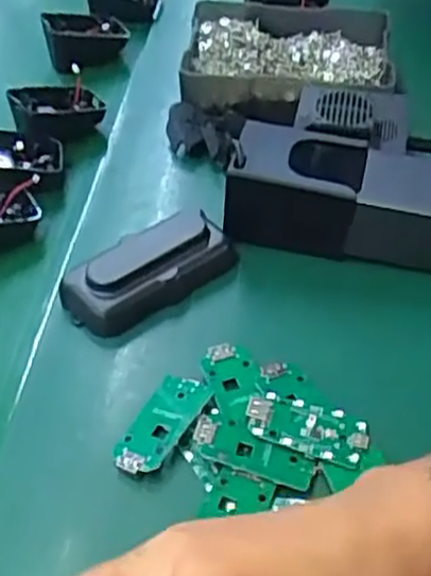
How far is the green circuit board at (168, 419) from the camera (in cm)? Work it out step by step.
Edges: (194, 379), (126, 473)
Real span ≈ 6.2 cm
Span in the image = √((194 − 126)² + (473 − 379)²) = 116 px
Focal length ≈ 740 px
Distance = focal length × real span ÷ span in the image = 740 × 6.2 ÷ 116 = 39.6 cm
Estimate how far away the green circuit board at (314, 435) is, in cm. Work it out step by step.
Edges: (245, 413), (369, 446)
Real span ≈ 6.8 cm
Span in the image = √((369 − 245)² + (446 − 413)²) = 128 px
Distance = focal length × real span ÷ span in the image = 740 × 6.8 ÷ 128 = 39.3 cm
